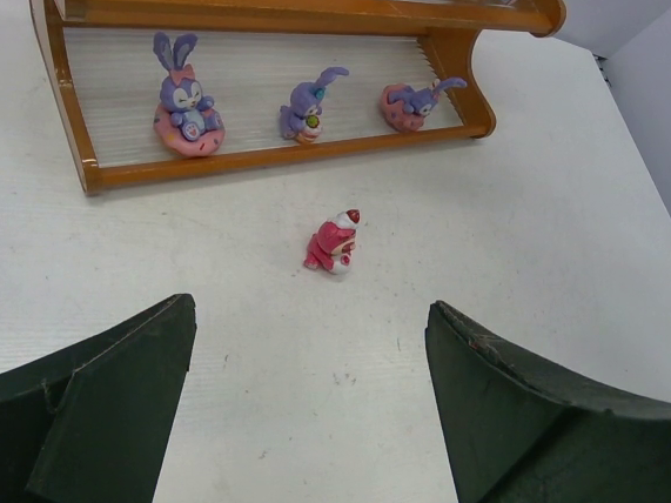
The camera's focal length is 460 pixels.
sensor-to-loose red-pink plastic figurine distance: 40.1 centimeters
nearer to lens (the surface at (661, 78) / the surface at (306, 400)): the surface at (306, 400)
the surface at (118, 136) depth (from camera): 39.8 centimeters
